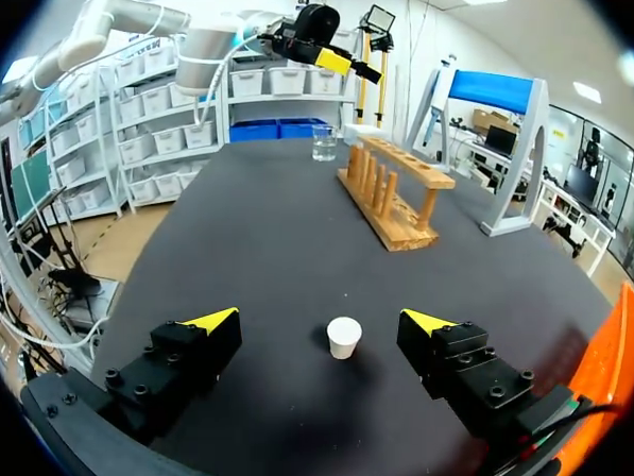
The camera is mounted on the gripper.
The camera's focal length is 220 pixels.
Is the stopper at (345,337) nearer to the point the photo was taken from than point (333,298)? yep
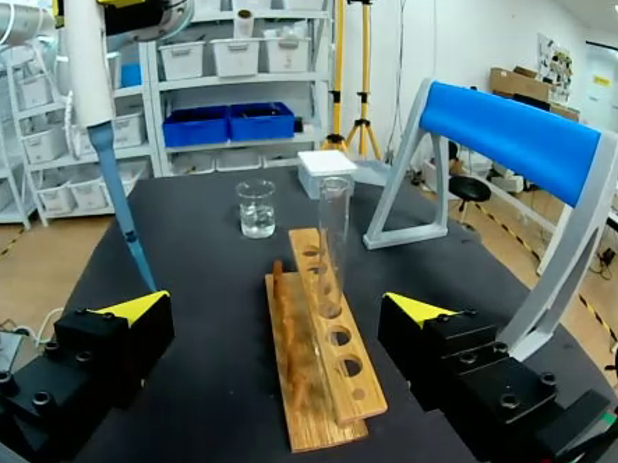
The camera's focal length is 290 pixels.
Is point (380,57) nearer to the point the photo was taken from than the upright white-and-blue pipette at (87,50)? nope
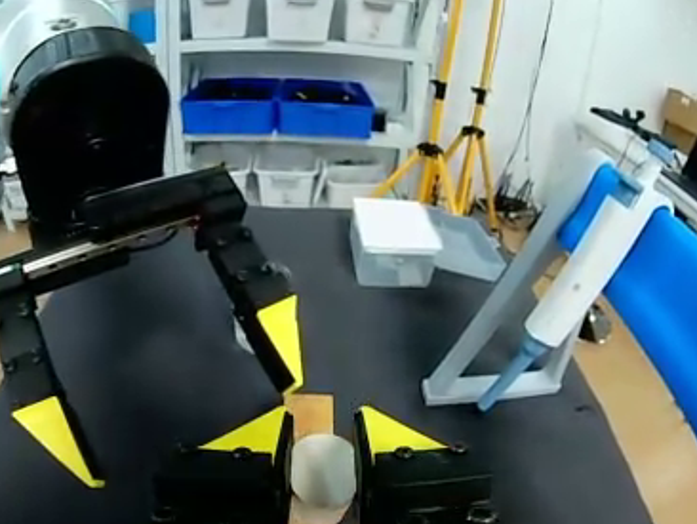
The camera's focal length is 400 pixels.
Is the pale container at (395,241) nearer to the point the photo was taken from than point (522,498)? nope
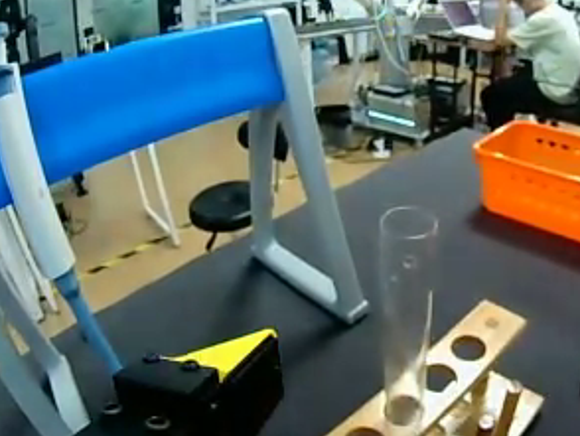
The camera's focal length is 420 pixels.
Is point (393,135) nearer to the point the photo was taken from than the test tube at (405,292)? nope
